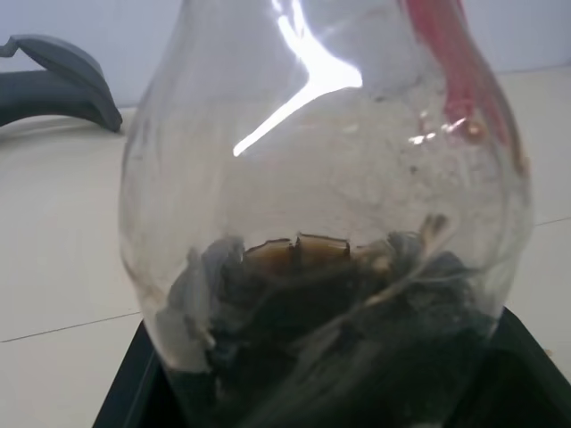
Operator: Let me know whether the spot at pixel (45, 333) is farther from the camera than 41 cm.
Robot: no
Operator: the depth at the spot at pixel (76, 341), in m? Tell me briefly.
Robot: The spot at pixel (76, 341) has a depth from the camera of 0.165 m.
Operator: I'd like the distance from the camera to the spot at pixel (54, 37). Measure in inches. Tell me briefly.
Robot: The distance from the camera to the spot at pixel (54, 37) is 15.0 in.
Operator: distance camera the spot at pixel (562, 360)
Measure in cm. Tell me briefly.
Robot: The spot at pixel (562, 360) is at a depth of 15.2 cm.
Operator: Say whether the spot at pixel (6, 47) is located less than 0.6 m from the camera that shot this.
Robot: yes
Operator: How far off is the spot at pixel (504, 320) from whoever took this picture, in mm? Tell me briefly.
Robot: The spot at pixel (504, 320) is at a depth of 69 mm.
